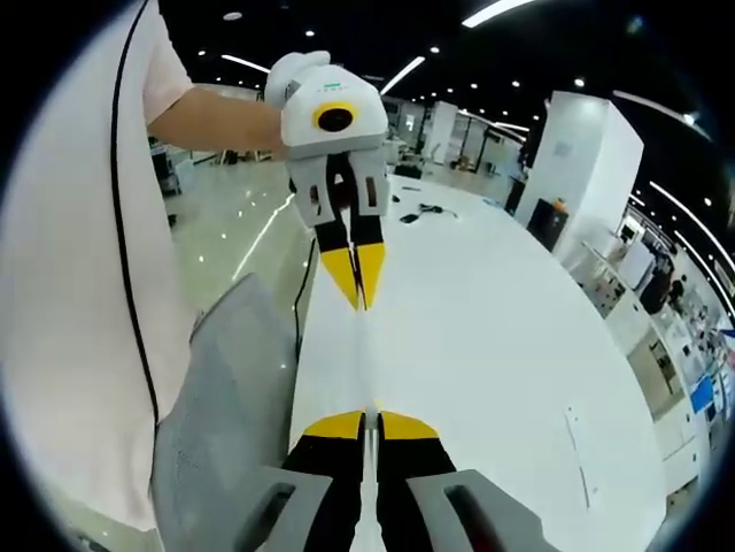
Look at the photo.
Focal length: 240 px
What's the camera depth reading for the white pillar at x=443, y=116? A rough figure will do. 4573 millimetres
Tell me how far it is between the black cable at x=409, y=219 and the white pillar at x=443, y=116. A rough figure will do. 5722 millimetres
